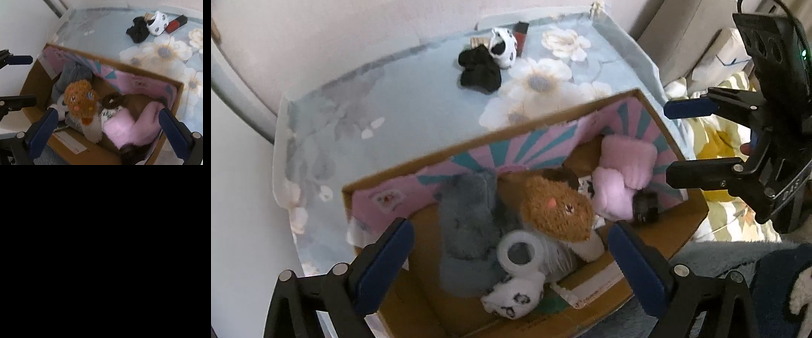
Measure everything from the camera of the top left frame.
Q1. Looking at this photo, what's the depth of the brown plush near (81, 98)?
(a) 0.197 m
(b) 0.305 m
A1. a

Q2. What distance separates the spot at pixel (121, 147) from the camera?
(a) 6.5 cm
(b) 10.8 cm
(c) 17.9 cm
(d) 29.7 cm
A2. c

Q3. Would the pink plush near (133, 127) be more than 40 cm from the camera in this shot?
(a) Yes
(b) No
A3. b

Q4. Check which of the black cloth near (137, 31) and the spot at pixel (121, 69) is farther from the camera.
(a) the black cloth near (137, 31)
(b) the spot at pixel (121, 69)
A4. a

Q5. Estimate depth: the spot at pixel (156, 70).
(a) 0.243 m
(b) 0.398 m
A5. a

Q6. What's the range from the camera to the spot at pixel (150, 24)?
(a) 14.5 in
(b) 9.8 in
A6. b

